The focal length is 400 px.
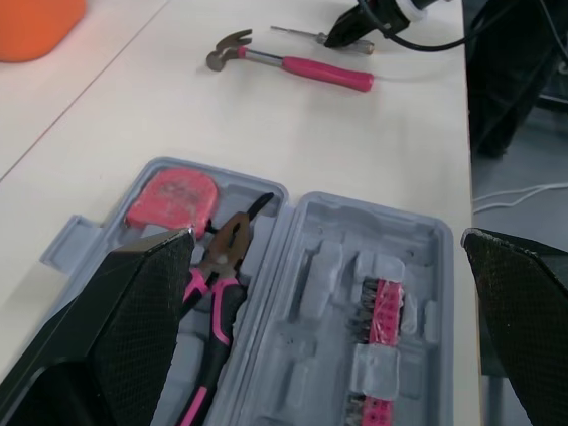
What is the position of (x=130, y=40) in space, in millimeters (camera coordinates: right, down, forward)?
(-182, -205, 475)

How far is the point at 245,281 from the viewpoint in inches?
11.02

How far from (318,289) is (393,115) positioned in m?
0.218

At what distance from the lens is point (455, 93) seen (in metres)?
0.428

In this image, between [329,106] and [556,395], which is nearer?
[556,395]

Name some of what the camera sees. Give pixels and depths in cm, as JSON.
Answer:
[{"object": "tool case", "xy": [313, 262], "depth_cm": 28.2}]

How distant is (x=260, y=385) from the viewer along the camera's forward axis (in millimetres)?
235

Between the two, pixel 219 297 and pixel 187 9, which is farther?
pixel 187 9

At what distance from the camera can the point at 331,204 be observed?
312 mm

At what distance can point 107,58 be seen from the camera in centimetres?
45.0

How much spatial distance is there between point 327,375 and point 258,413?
4.6 centimetres

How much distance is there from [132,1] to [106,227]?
0.388 m

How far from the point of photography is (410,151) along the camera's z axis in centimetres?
37.1

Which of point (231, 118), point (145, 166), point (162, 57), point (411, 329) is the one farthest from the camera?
point (162, 57)

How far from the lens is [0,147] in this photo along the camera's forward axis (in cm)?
36.2

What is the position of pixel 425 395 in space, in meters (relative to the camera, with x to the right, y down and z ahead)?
(0.085, 0.109, 0.236)

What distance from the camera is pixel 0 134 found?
0.373 meters

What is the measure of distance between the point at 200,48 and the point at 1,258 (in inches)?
11.94
